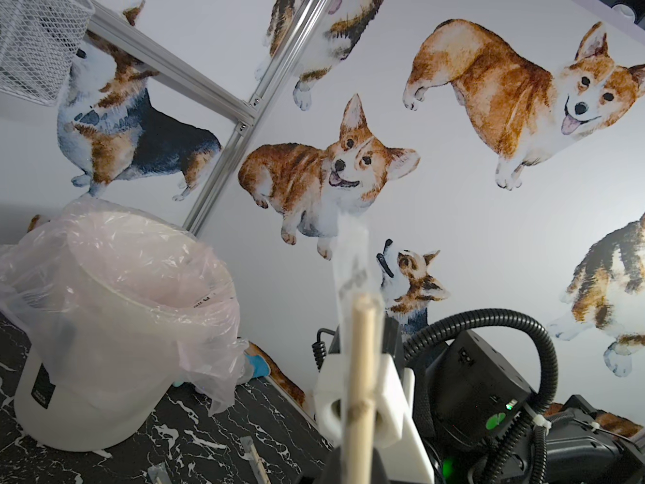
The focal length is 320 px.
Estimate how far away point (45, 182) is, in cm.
52.2
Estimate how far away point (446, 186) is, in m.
0.67
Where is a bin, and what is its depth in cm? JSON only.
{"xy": [102, 351], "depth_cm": 31.7}
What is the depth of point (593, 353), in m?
0.61
